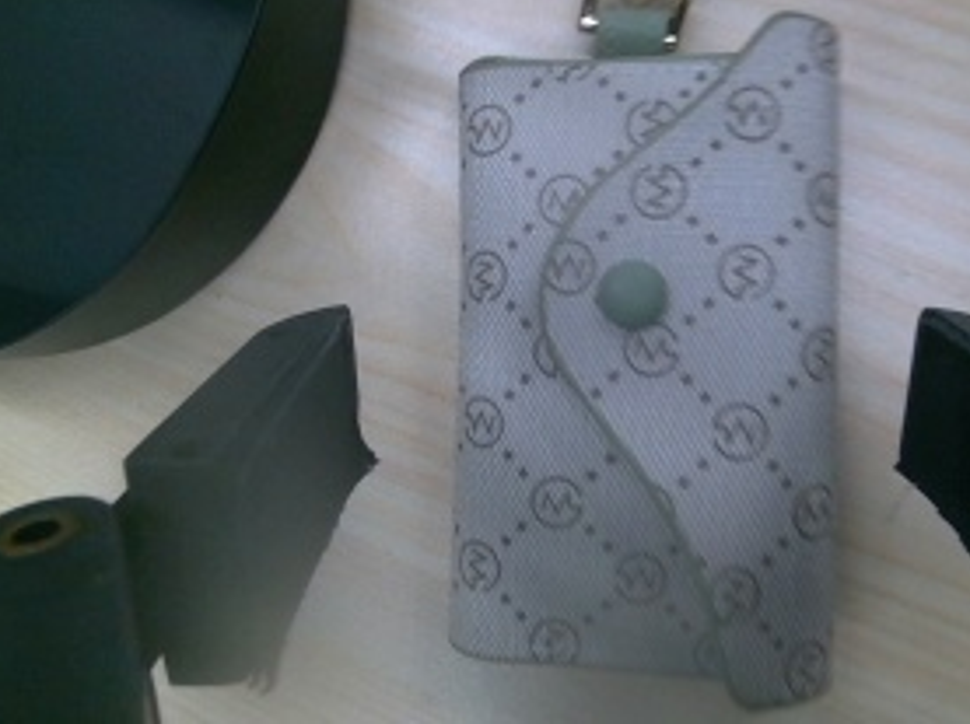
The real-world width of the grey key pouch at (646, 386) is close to 6.0 cm.
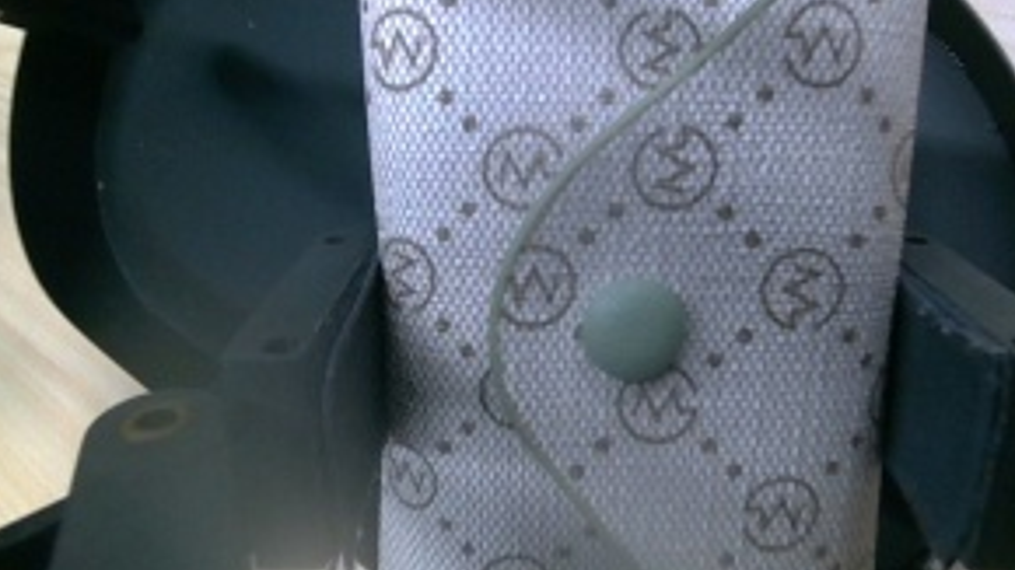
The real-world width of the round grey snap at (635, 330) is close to 1.0 cm.
